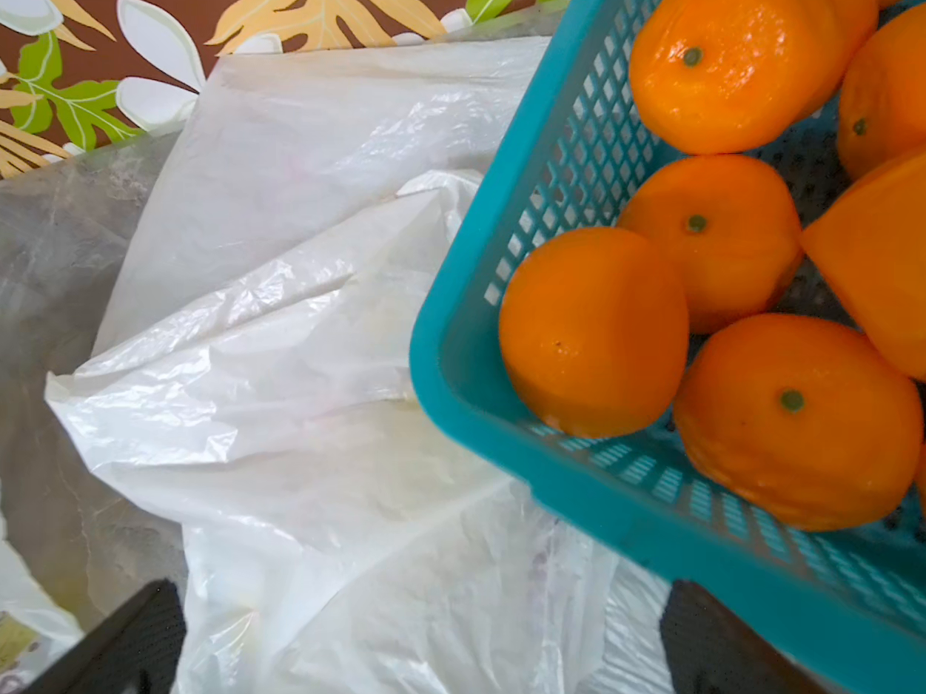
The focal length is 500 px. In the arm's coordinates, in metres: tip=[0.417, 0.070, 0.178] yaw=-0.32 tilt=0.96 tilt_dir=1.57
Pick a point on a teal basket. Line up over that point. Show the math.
Teal basket: pixel (859, 611)
Spot straight below the gripper: (552, 589)
Gap right in the picture ≈ 0.083 m
Gap up in the picture ≈ -0.001 m
Picture right, in the arm's axes = (cos(yaw), sin(yaw)) = (cos(-0.32), sin(-0.32)) = (0.949, -0.315)
Picture up, in the arm's axes = (-sin(yaw), cos(yaw)) = (0.315, 0.949)
Move = gap right * picture right + gap up * picture up = 0.083 * (0.949, -0.315) + (-0.001) * (0.315, 0.949) = (0.078, -0.027) m
New position = tip + move = (0.417, 0.070) + (0.078, -0.027) = (0.495, 0.043) m
Distance to move = sqrt(0.078^2 + (-0.027)^2) = 0.083 m
Lined up before moving (within 0.02 m)? 0.083 >= 0.02, so no
